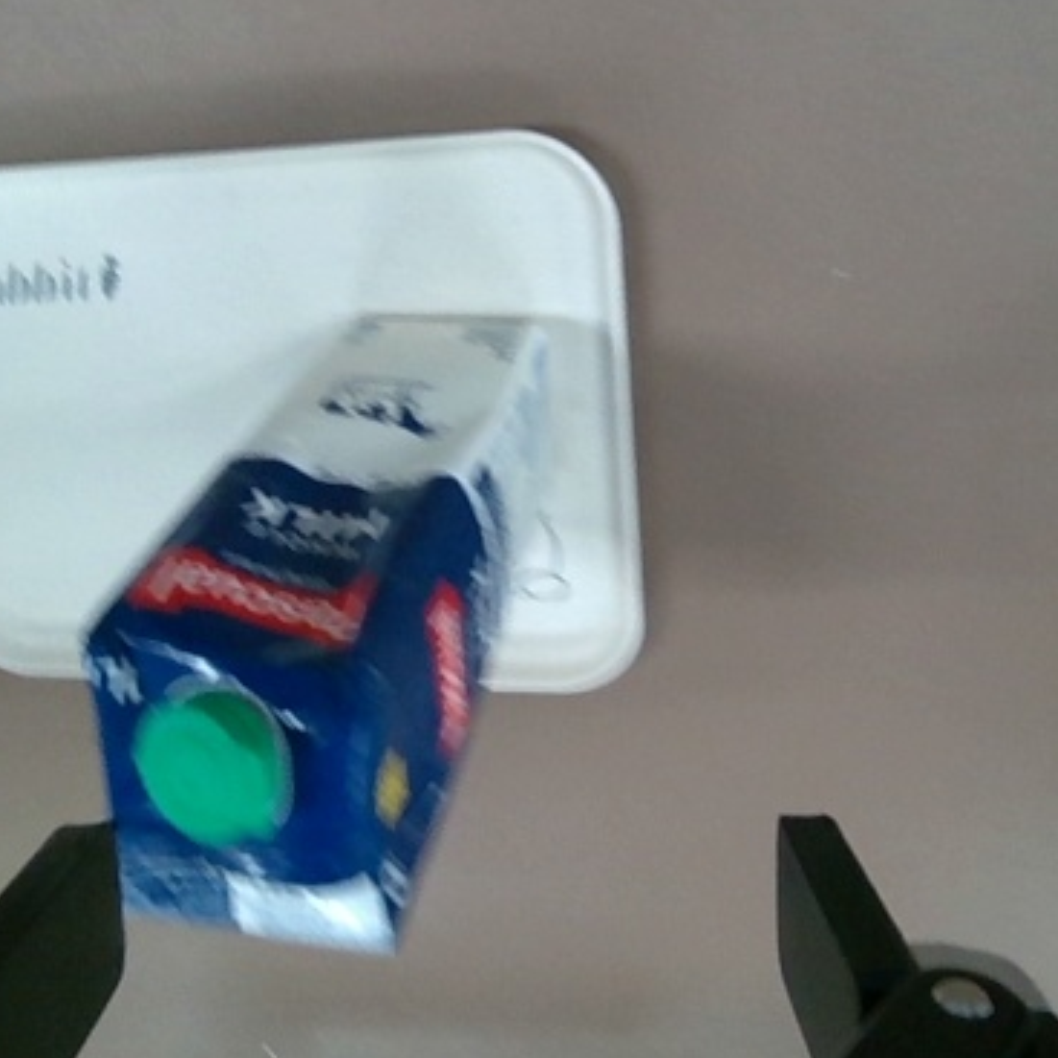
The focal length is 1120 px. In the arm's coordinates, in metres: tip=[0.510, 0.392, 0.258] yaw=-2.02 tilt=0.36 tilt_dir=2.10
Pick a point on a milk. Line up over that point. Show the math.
Milk: pixel (315, 684)
Spot straight below the gripper: (631, 319)
Error right in the image ~ -0.042 m
Error up in the image ~ -0.016 m
Image right, in the arm's axes = (cos(yaw), sin(yaw)) = (cos(-2.02), sin(-2.02)) = (-0.434, -0.901)
Image up, in the arm's axes = (-sin(yaw), cos(yaw)) = (0.901, -0.434)
Move = error right * image right + error up * image up = -0.042 * (-0.434, -0.901) + (-0.016) * (0.901, -0.434) = (0.004, 0.045) m
Target = tip + move = (0.510, 0.392) + (0.004, 0.045) = (0.514, 0.437) m
Distance to move = sqrt(0.004**2 + 0.045**2) = 0.045 m
Lined up before moving (within 0.02 m)? 0.045 >= 0.02, so no
